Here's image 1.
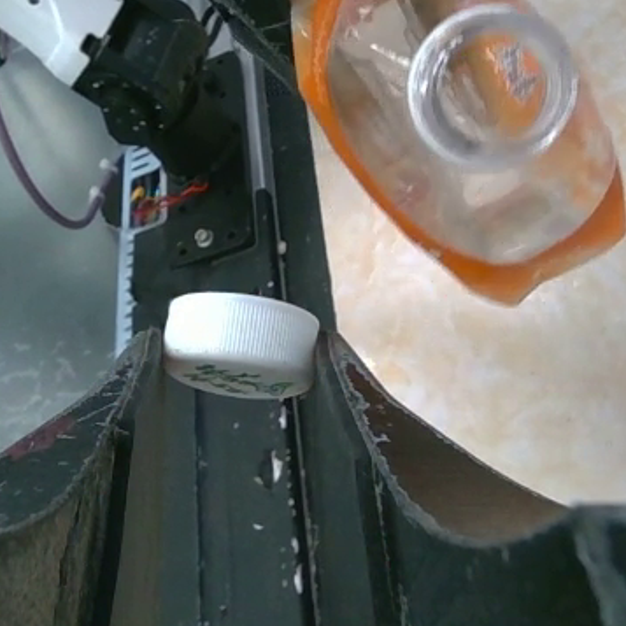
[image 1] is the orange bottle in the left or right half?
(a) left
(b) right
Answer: (b)
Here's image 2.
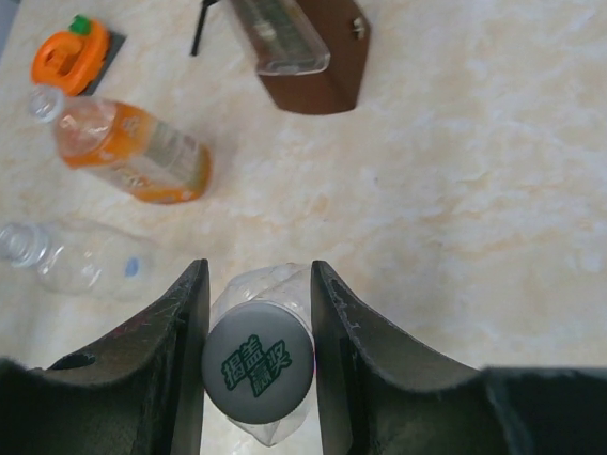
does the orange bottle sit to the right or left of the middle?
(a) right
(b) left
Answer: (b)
